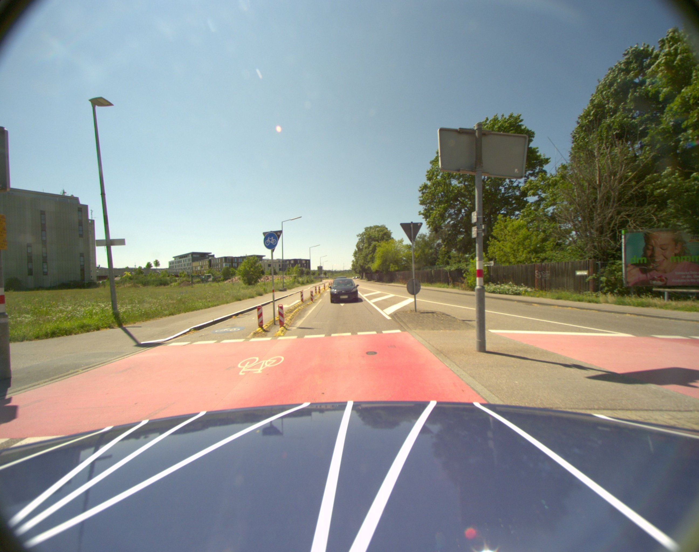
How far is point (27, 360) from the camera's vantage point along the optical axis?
18.6ft

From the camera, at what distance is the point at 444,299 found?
15.5m

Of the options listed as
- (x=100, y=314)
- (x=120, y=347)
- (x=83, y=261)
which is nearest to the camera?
(x=120, y=347)

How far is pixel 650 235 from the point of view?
37.3ft

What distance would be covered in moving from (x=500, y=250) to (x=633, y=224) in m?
7.21

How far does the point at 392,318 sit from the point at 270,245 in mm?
4839

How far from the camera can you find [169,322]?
978cm

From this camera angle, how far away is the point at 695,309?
28.0 feet

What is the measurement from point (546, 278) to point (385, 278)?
36.8 metres

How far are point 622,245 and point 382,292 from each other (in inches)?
608

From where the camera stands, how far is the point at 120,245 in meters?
9.21

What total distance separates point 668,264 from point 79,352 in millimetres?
22306

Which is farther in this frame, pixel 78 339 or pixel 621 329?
pixel 78 339

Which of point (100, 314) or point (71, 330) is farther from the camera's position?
point (100, 314)

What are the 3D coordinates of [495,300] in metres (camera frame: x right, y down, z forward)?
(8.97, 1.34, 15.20)

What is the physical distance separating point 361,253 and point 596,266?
51.6 metres

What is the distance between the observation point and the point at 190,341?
7180mm

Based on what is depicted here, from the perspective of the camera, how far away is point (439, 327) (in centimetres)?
698

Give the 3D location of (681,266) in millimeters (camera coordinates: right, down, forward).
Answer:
(15206, -540, 11300)

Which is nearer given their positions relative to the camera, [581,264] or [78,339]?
[78,339]

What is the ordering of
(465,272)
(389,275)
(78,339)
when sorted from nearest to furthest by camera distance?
(78,339) < (465,272) < (389,275)

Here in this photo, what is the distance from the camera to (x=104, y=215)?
358 inches

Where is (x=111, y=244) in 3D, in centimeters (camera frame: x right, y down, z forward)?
(-897, -127, 922)
